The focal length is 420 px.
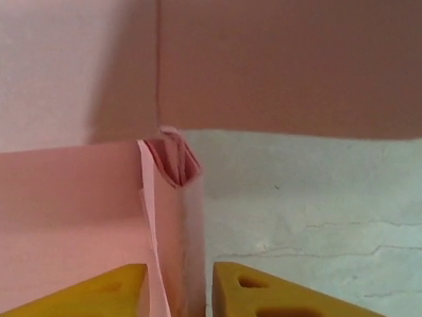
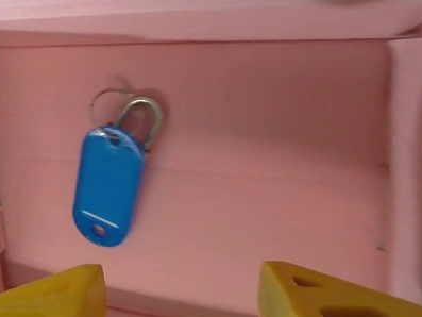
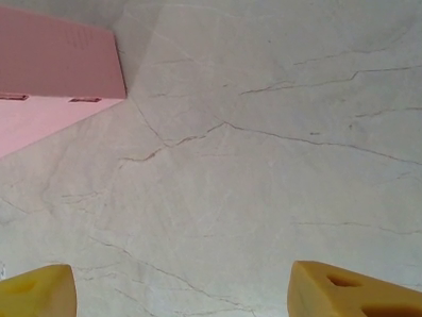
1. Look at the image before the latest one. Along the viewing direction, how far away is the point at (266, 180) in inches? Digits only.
5.4
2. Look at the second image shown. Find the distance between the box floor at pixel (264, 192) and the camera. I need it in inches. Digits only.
5.4
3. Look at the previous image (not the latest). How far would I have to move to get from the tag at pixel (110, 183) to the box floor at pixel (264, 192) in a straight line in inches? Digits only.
2.0
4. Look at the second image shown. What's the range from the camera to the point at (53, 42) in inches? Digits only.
5.3
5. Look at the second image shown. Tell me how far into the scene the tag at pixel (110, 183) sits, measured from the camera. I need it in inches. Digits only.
5.5
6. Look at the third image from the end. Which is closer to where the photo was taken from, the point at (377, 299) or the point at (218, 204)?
point at (218, 204)
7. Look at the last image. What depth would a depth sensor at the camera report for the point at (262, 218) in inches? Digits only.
7.5
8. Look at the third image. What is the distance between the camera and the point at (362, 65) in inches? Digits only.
6.6
